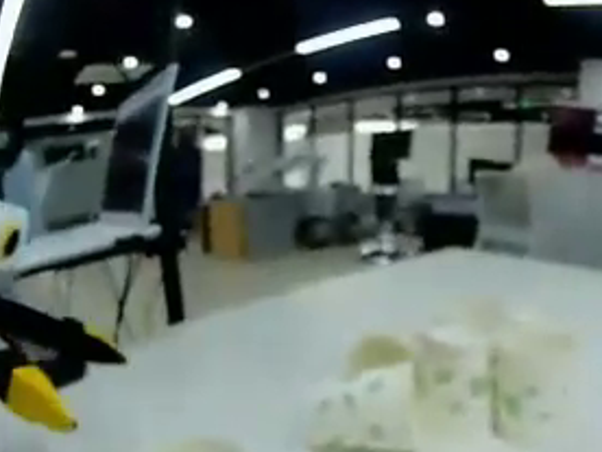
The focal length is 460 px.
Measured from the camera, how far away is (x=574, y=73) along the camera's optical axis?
454.6 centimetres

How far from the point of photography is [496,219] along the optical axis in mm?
2446

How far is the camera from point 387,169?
4.948 metres

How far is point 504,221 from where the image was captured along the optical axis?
7.816 feet

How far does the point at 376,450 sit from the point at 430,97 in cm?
601.7

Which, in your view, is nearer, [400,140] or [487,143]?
[400,140]

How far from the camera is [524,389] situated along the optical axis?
11.95 inches

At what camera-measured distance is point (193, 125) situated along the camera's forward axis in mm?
6148

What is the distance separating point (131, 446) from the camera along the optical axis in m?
0.356

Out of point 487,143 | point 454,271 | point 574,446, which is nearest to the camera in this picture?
point 574,446

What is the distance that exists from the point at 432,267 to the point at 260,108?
5513mm

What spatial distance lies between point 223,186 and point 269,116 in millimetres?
1107

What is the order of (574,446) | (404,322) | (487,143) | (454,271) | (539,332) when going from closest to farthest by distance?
(574,446)
(539,332)
(404,322)
(454,271)
(487,143)

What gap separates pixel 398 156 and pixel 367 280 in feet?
13.514

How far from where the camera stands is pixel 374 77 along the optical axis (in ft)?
19.327

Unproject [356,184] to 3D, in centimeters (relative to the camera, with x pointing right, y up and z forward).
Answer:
(69.8, 53.8, 594.3)

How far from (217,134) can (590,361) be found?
606.9 cm

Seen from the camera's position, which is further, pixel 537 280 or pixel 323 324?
pixel 537 280

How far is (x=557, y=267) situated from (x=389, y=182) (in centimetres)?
402.9

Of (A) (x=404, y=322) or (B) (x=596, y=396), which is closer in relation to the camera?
(B) (x=596, y=396)

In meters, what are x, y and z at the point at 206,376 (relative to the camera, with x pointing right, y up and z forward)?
(-0.113, -0.164, 0.501)

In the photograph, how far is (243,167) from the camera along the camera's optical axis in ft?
20.493

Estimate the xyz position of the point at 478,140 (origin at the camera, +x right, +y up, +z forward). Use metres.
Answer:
(2.202, 1.172, 5.599)
